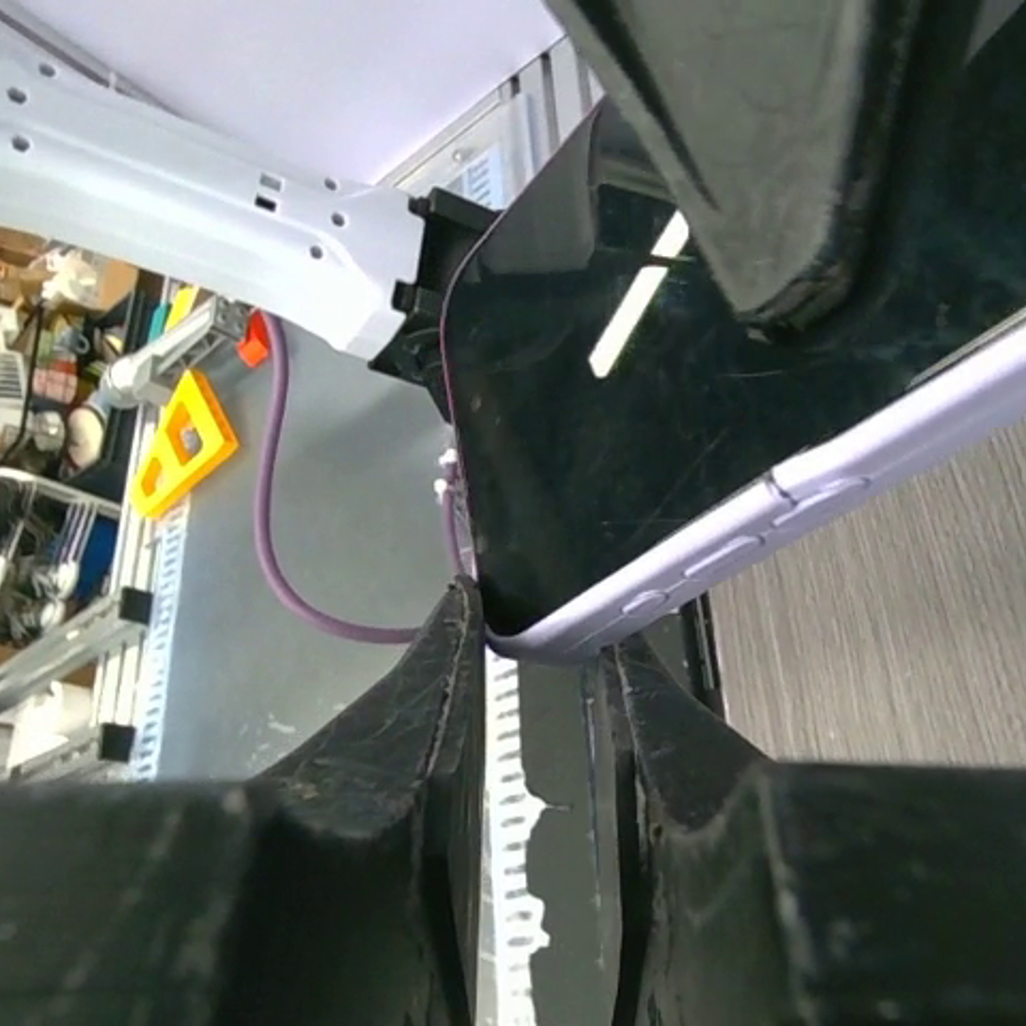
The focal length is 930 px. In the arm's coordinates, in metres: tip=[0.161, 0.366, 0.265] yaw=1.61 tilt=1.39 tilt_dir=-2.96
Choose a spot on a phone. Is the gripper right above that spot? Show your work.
Phone: pixel (670, 443)
Spot straight below the gripper: (980, 811)
Gap right in the picture ≈ 0.040 m (measured in the arm's xy plane; from this camera angle, the point appears left of the landing spot)
Gap up in the picture ≈ 0.006 m
Picture right, in the arm's axes = (cos(yaw), sin(yaw)) = (cos(1.61), sin(1.61)) = (-0.039, 0.999)
Picture up, in the arm's axes = (-sin(yaw), cos(yaw)) = (-0.999, -0.039)
Move = gap right × picture right + gap up × picture up = 0.040 × (-0.039, 0.999) + 0.006 × (-0.999, -0.039) = (-0.008, 0.040) m
New position = tip + move = (0.161, 0.366) + (-0.008, 0.040) = (0.153, 0.406) m
Length of the move = √((-0.008)² + 0.040²) = 0.041 m
Lined up (within 0.02 m)? 0.041 ≥ 0.02, so no
